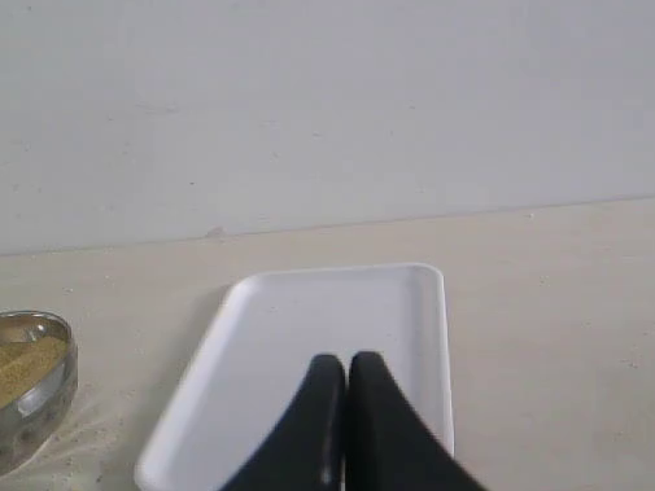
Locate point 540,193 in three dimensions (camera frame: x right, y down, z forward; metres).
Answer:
(0.226, -0.055, 0.673)

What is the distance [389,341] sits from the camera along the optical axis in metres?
0.501

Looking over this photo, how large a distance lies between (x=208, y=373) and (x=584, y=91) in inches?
17.19

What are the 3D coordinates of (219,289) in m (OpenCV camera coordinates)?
(-0.103, 0.042, 0.616)

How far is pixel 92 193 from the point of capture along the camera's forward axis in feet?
2.352

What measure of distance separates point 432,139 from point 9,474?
18.22 inches

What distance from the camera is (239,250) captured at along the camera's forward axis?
69.0 cm

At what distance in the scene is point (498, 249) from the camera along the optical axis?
61.1 centimetres

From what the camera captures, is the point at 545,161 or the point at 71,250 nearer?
the point at 545,161

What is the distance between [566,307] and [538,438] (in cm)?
14.9

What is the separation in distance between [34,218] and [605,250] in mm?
606

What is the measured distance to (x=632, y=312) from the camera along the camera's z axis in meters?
0.490

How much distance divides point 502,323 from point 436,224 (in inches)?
7.76

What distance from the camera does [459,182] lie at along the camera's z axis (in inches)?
26.52

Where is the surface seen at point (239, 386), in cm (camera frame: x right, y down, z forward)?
(-6.5, 10.4, 47.9)

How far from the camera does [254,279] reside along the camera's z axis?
60.6 cm

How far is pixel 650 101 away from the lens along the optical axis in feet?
2.007

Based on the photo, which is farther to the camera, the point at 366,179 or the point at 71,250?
the point at 71,250

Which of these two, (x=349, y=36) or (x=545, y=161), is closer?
(x=349, y=36)

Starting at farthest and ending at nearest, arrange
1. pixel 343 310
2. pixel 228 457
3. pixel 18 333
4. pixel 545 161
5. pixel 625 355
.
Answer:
pixel 545 161 > pixel 343 310 > pixel 18 333 > pixel 625 355 > pixel 228 457

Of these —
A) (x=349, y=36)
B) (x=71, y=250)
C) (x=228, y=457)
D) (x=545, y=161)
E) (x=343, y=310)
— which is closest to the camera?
(x=228, y=457)

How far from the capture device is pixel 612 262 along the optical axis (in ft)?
1.837

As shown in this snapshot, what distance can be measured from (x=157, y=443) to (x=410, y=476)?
0.384 metres
